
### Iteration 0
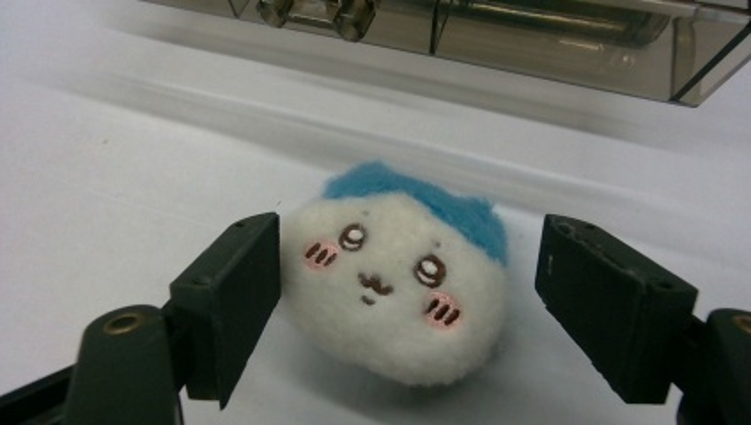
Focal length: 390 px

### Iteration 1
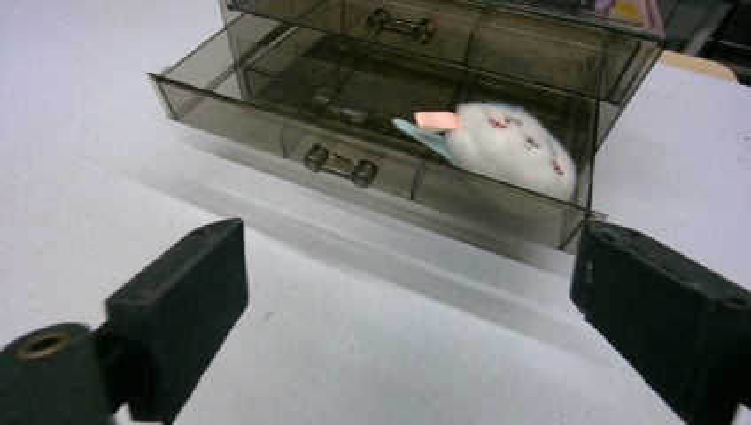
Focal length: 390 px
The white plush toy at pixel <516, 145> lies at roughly 0.16 m from the camera.
